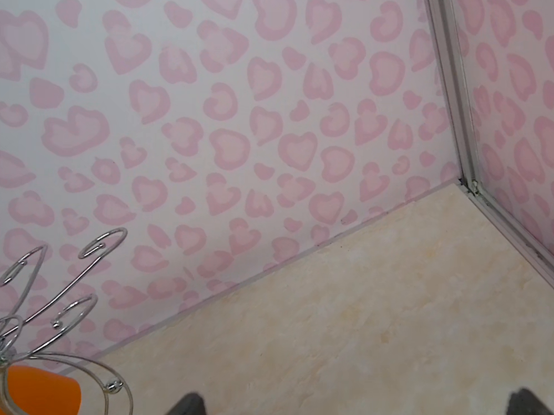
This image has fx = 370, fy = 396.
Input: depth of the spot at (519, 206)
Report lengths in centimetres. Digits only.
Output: 59.4
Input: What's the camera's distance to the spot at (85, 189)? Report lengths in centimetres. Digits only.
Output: 70.8
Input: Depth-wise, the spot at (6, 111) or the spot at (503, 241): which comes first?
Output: spot at (503, 241)
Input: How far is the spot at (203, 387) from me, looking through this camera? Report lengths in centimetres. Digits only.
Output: 64.4
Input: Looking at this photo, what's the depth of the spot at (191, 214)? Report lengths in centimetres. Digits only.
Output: 74.2
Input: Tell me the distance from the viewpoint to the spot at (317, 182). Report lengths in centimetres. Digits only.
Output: 72.2
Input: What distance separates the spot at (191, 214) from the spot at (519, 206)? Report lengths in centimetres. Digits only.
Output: 60.2
